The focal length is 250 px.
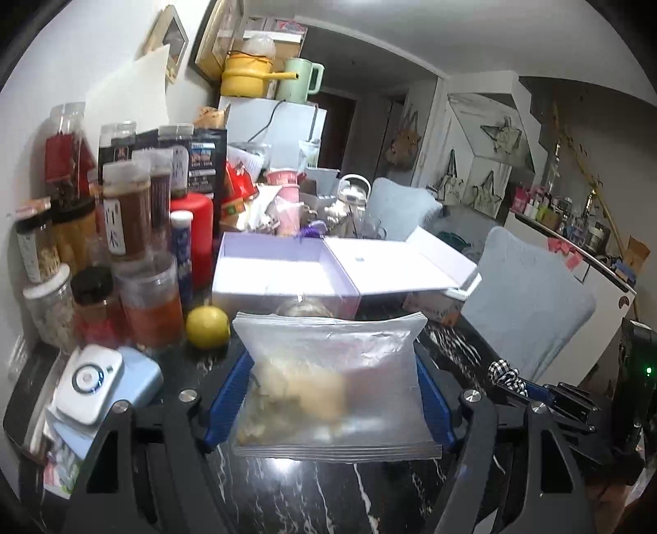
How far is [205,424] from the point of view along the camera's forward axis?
0.063m

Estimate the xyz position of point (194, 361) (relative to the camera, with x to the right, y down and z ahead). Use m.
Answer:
(-0.168, 0.105, 0.274)

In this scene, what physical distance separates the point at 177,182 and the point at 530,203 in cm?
204.7

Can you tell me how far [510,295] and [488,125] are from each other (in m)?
2.308

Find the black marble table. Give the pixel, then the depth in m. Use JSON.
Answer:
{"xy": [312, 493], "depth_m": 0.171}

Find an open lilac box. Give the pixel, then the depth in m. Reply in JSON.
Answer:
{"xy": [283, 271], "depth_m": 0.512}

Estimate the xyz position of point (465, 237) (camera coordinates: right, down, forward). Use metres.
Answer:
(1.402, -0.415, 2.266)

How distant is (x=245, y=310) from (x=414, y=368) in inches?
11.34

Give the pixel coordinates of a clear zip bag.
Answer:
(333, 362)

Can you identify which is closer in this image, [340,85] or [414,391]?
[414,391]

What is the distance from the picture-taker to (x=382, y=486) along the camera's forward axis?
18.5 centimetres

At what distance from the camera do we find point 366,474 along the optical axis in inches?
7.74

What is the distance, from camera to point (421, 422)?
0.282 ft

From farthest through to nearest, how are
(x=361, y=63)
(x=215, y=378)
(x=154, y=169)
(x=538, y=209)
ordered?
(x=361, y=63)
(x=538, y=209)
(x=154, y=169)
(x=215, y=378)

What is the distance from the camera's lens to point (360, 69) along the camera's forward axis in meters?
2.068

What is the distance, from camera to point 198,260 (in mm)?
375

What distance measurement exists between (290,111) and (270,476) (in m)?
1.250

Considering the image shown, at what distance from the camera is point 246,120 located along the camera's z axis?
94.3cm

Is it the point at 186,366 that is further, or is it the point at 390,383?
the point at 186,366

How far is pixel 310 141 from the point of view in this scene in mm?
796

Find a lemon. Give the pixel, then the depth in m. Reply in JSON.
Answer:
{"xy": [207, 327], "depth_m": 0.276}
